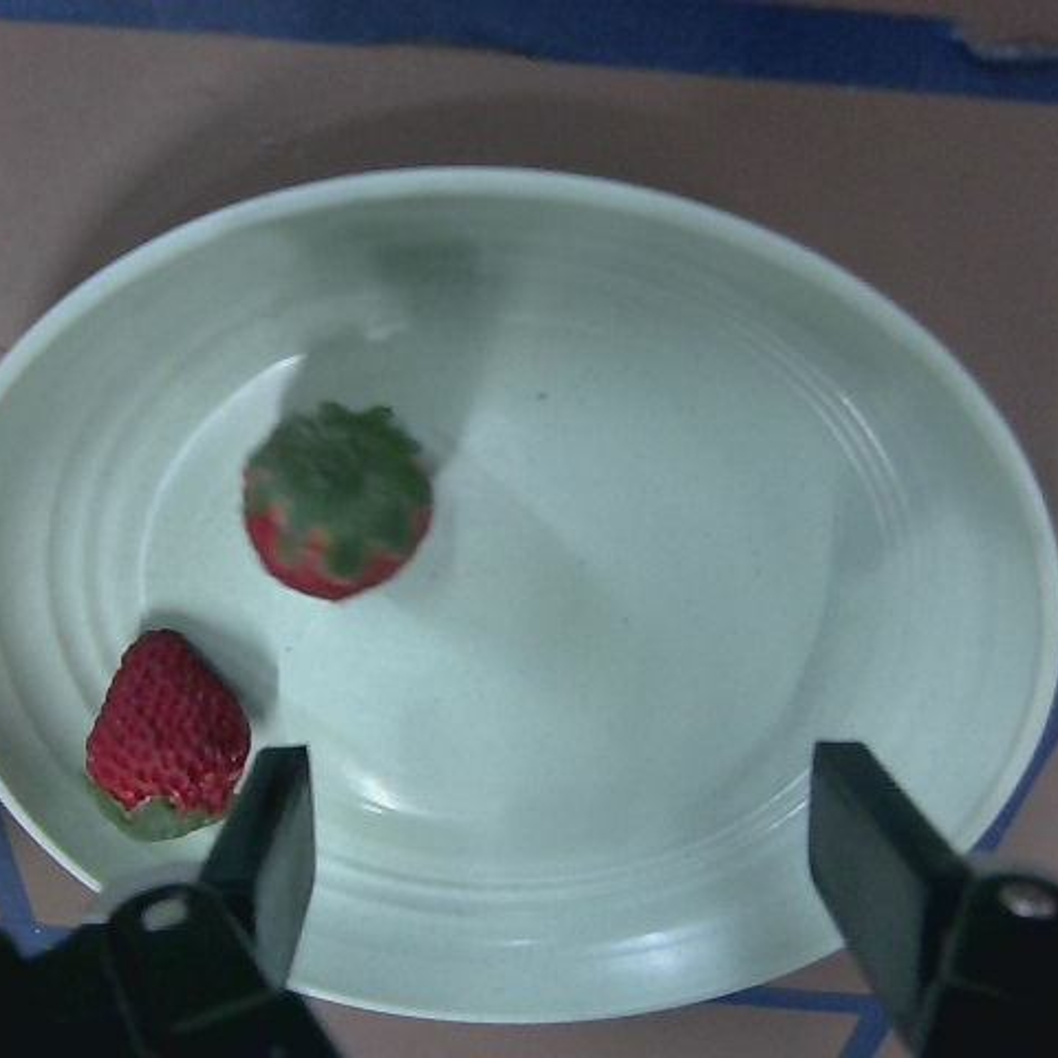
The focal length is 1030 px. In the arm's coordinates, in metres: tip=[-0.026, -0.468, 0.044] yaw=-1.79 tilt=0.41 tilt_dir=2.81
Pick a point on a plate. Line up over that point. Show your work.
Plate: at (741, 530)
Where the gripper would land: (562, 604)
Gap right in the image: about 0.031 m
Gap up in the image: about 0.018 m
Image right, in the arm's axes = (cos(yaw), sin(yaw)) = (cos(-1.79), sin(-1.79)) = (-0.217, -0.976)
Image up, in the arm's axes = (-sin(yaw), cos(yaw)) = (0.976, -0.217)
Move = gap right * image right + gap up * image up = 0.031 * (-0.217, -0.976) + 0.018 * (0.976, -0.217) = (0.011, -0.034) m
Target = tip + move = (-0.026, -0.468) + (0.011, -0.034) = (-0.015, -0.502) m
Distance to move = sqrt(0.011^2 + (-0.034)^2) = 0.036 m
Lined up before moving (within 0.02 m)? 0.036 >= 0.02, so no
